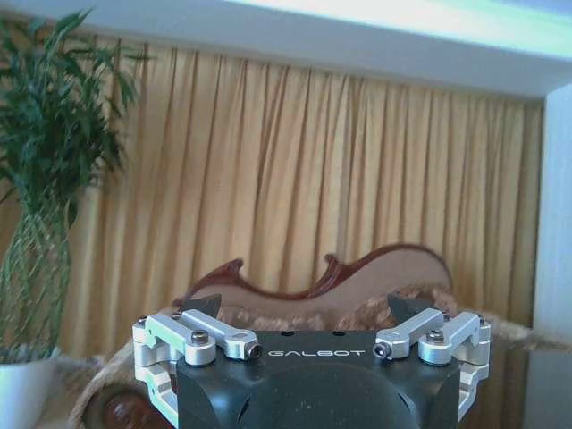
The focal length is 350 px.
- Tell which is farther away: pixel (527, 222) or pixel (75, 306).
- pixel (527, 222)
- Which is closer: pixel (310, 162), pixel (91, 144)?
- pixel (91, 144)
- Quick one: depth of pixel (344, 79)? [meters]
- 2.75 meters
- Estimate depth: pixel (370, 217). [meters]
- 2.76 meters
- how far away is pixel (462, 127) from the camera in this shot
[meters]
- 2.93 meters
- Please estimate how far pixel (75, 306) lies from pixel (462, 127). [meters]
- 3.27 meters
